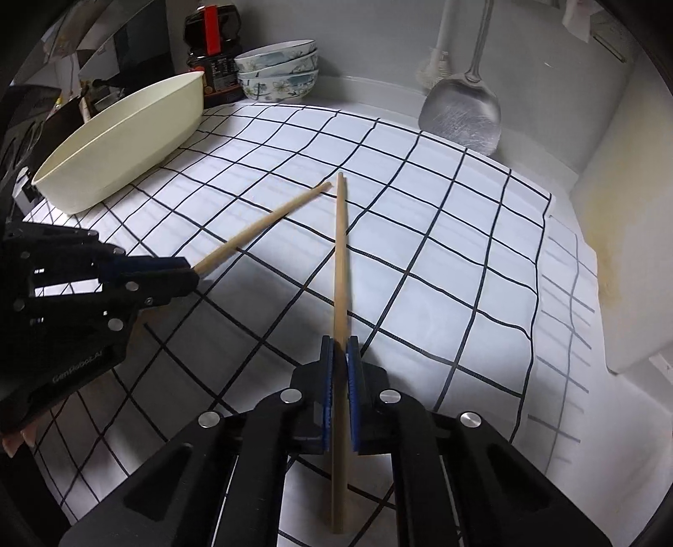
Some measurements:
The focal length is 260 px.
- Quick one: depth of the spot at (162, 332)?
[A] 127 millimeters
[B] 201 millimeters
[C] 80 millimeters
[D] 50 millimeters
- A
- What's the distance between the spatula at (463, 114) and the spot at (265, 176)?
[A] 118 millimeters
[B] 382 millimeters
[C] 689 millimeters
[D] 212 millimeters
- D
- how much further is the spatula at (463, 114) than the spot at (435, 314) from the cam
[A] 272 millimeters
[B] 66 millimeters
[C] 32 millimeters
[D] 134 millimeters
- B
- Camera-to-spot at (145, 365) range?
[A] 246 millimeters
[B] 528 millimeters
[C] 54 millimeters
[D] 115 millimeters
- D
